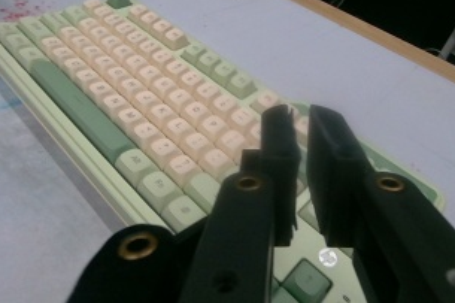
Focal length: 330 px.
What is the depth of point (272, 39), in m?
0.399
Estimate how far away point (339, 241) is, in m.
0.080
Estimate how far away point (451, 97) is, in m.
0.371
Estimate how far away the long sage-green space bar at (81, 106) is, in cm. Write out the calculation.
True size ~ 1.6 cm
Opposite edges: (70, 118), (88, 100)
Apparent size = sqrt((88 - 70)**2 + (118 - 100)**2) = 25 px
Depth = focal length * true size / apparent size = 330 * 1.6 / 25 = 21.1 cm
